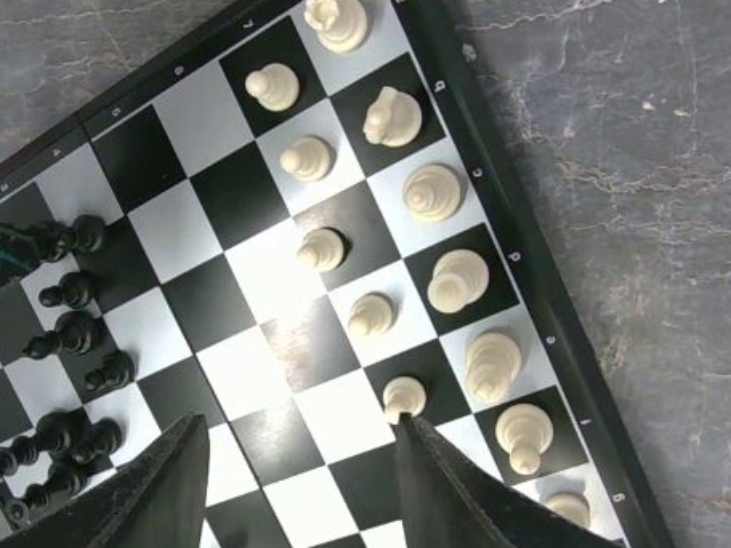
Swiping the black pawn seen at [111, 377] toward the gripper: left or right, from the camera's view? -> right
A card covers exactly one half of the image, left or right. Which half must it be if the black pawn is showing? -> right
